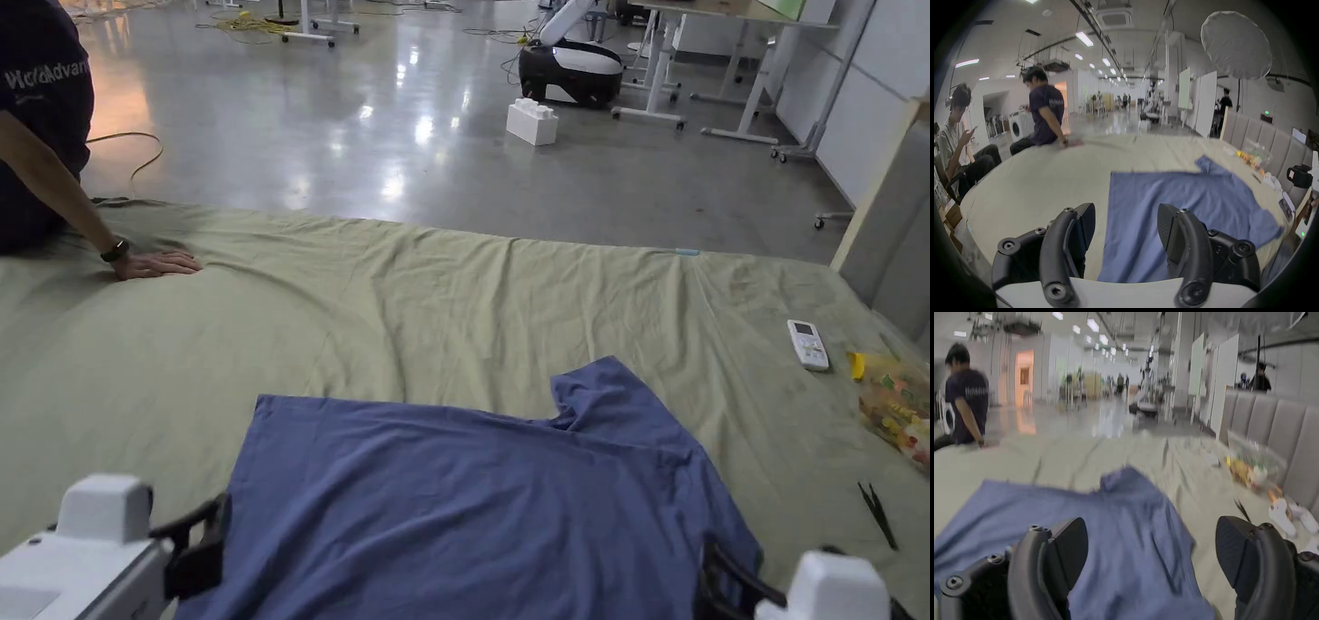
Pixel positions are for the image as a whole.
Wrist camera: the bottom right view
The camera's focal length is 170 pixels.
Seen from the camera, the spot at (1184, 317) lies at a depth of 4051 mm.
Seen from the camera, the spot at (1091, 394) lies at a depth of 6783 mm.
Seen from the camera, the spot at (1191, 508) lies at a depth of 460 mm.
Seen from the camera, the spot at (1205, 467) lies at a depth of 681 mm.
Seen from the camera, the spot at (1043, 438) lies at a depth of 994 mm.
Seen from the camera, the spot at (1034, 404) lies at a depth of 6055 mm.
